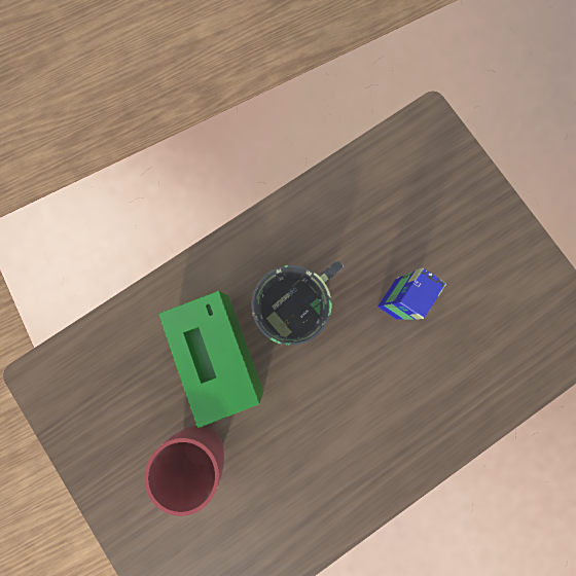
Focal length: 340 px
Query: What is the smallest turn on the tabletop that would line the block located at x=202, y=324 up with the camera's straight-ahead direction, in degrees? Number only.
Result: 24
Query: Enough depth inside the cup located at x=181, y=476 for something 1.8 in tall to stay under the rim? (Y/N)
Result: Y
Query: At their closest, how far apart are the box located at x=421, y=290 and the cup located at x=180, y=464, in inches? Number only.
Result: 8.4
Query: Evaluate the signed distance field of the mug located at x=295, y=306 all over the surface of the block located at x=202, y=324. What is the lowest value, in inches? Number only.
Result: 0.9
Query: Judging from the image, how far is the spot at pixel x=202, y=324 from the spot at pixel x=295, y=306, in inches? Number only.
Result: 4.3
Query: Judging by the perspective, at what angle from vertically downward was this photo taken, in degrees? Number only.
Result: 6
